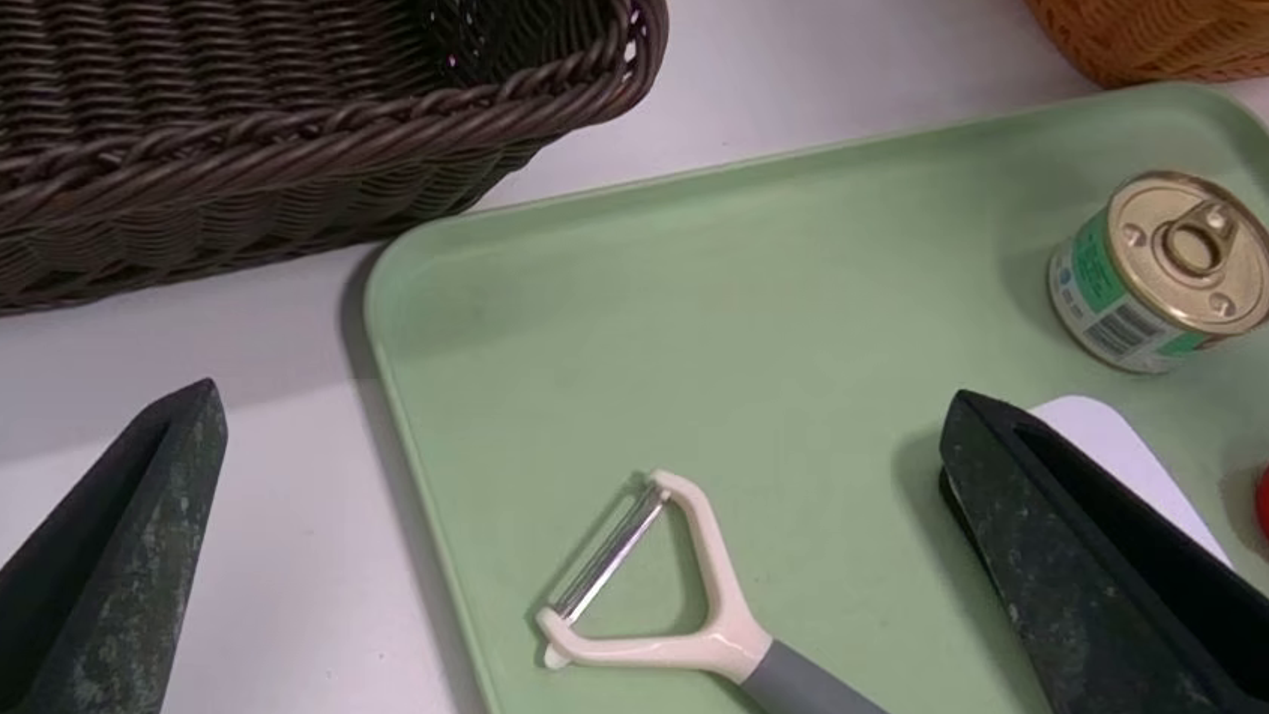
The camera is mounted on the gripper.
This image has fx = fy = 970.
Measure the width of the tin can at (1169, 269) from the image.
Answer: ~74 mm
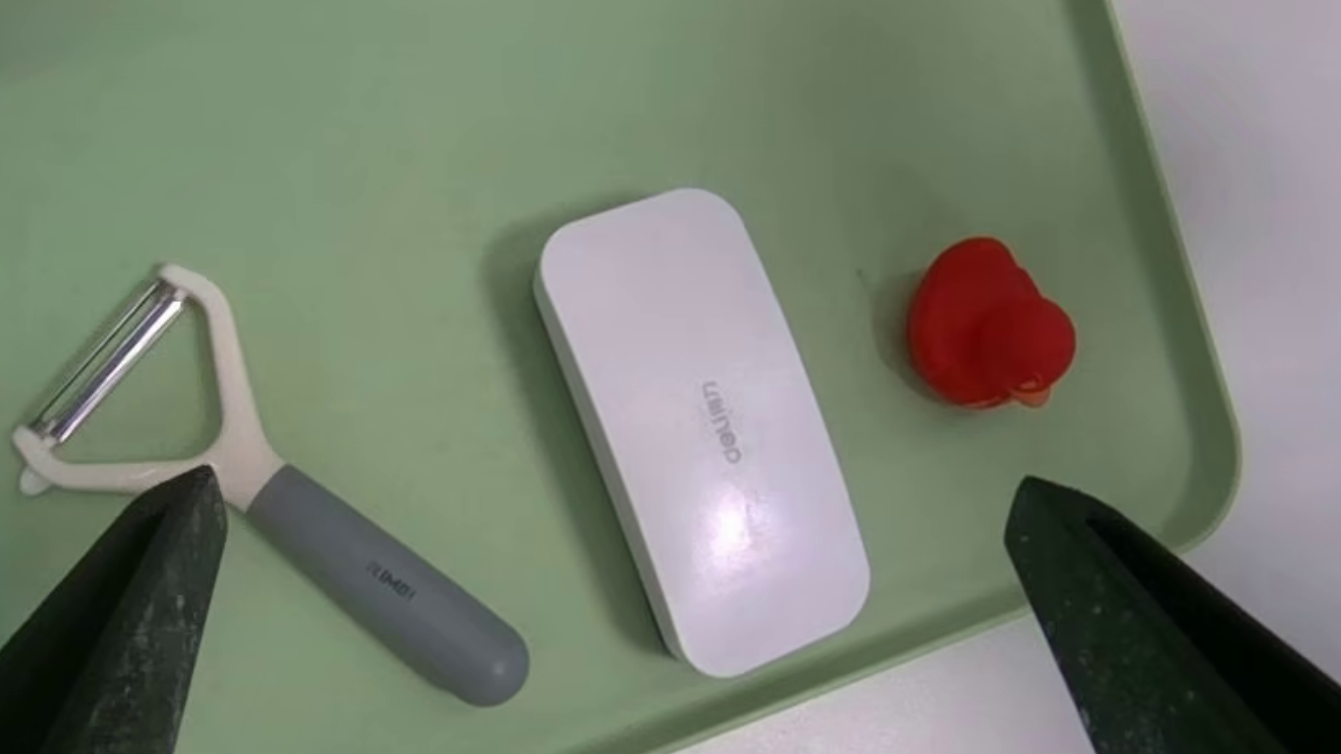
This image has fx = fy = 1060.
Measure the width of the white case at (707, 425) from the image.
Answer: ~62 mm
